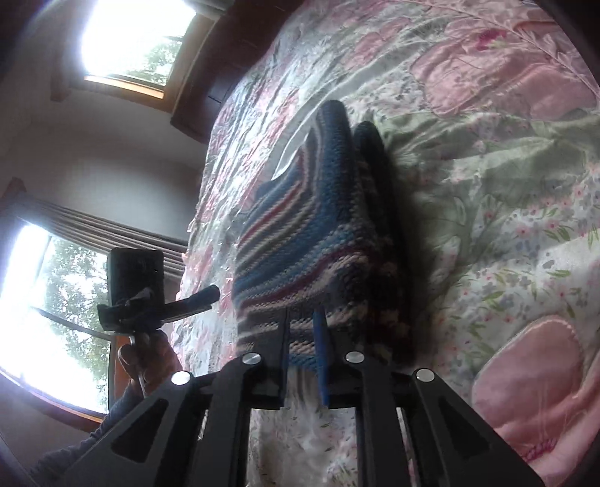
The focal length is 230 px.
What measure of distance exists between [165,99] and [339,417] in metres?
2.313

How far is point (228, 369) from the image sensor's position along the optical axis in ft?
0.234

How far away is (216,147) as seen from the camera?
51.66 inches

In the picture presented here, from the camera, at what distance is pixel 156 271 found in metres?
0.268

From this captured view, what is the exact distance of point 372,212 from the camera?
145 millimetres

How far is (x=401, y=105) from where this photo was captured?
6.89 inches

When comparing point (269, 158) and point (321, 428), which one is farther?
point (269, 158)

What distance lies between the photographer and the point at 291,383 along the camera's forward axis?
226 millimetres

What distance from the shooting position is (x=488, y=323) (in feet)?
0.278

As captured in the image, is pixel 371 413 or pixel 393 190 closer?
pixel 371 413

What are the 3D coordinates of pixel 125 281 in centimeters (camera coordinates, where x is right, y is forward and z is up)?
(-21.3, 22.1, -3.2)

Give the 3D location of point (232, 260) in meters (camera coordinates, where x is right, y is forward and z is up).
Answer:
(-0.193, 0.637, -0.014)

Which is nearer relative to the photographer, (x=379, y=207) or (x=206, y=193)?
(x=379, y=207)

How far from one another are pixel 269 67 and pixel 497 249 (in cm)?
132.2

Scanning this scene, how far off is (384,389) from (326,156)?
0.152m

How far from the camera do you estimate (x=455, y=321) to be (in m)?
0.102

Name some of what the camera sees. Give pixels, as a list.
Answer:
- grey sleeve (75,450)

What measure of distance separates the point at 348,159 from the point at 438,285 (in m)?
0.103
